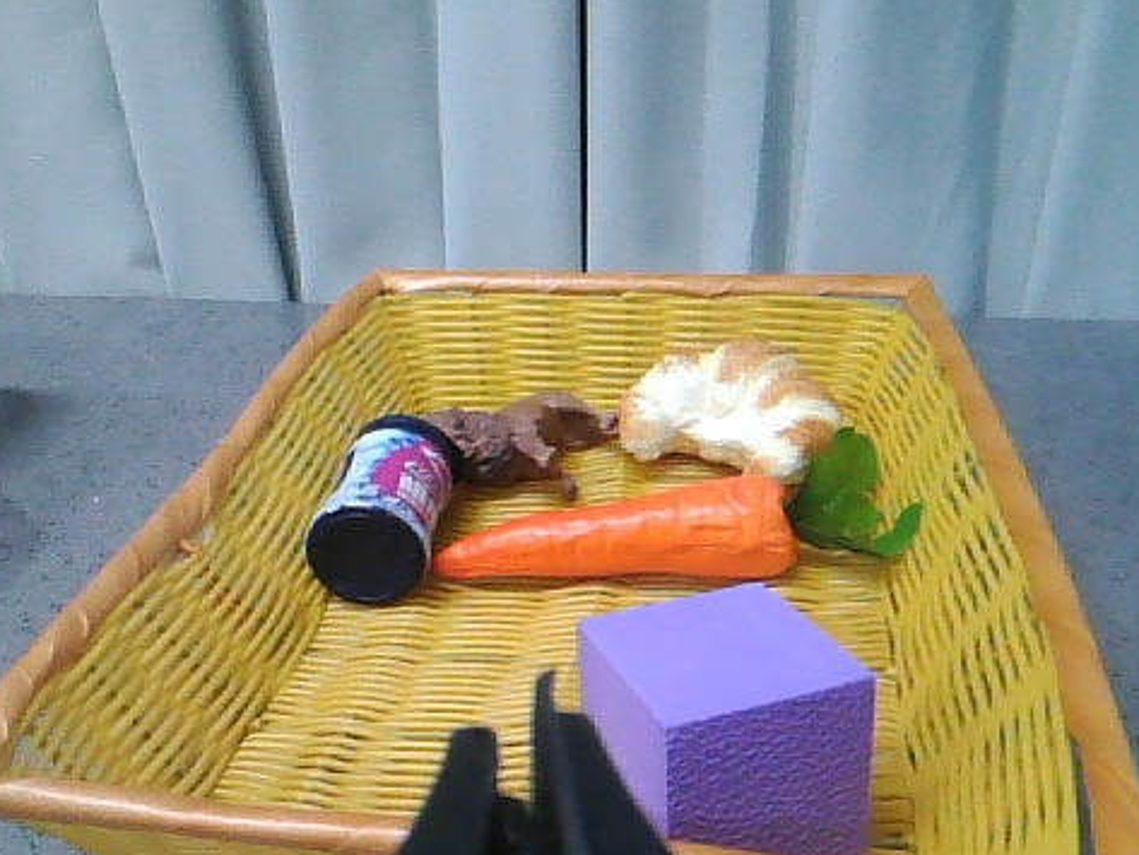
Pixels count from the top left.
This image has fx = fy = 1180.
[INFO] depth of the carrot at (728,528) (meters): 0.457
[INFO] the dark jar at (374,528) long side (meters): 0.082
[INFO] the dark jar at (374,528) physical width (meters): 0.040
